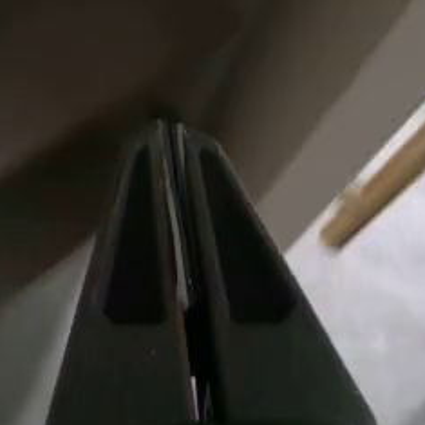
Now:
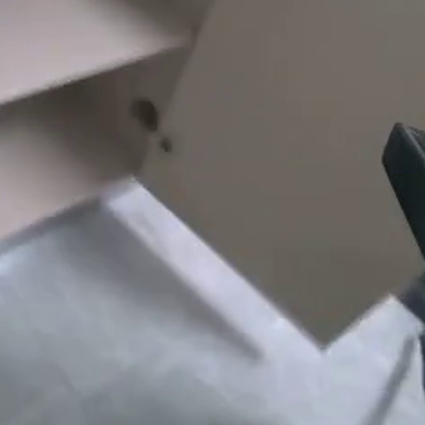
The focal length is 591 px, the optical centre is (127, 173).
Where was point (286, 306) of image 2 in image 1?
hidden
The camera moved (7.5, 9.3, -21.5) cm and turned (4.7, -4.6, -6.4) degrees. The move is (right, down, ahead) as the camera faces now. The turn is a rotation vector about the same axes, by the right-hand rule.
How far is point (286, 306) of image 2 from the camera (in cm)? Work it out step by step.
Match in image 1: hidden, so can't triangulate
Estimated depth ~ 85.7 cm
